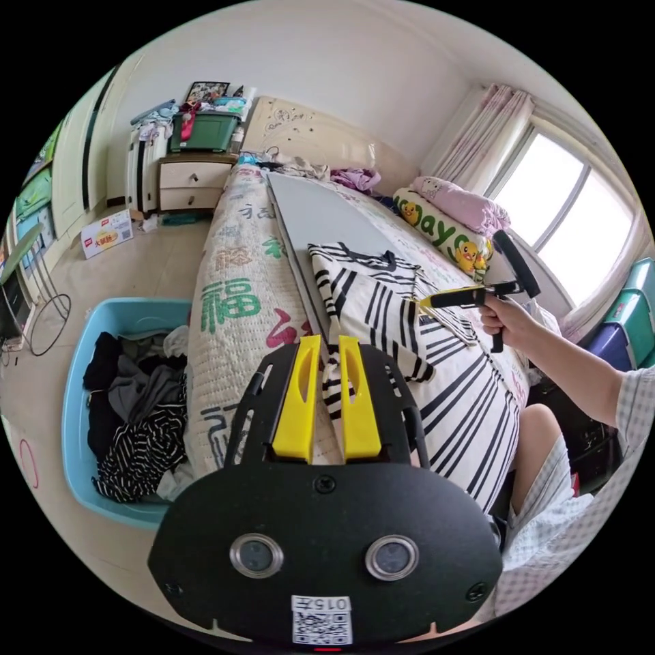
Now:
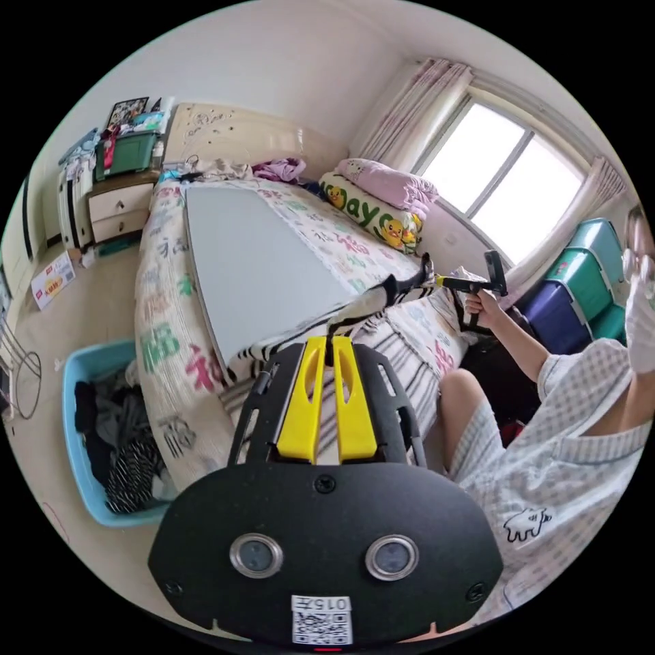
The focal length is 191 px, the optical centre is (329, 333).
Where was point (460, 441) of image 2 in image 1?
[535, 480]
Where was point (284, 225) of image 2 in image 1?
[371, 225]
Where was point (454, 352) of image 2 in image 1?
[525, 387]
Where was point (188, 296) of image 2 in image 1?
[276, 258]
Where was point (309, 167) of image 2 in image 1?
[382, 181]
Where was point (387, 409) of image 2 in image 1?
on the gripper
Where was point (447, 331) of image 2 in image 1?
[519, 365]
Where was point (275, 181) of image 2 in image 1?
[351, 188]
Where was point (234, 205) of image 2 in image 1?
[318, 196]
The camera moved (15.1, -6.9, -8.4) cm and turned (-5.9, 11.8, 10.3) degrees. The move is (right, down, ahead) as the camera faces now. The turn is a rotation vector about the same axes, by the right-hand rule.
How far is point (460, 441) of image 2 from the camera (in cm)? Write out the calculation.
In image 1: (535, 480)
Lens distortion: too large to triangulate
Depth by eye ≈ 45.6 cm
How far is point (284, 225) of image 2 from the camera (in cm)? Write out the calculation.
In image 1: (371, 225)
Lens distortion: too large to triangulate
Depth by eye ≈ 83.4 cm
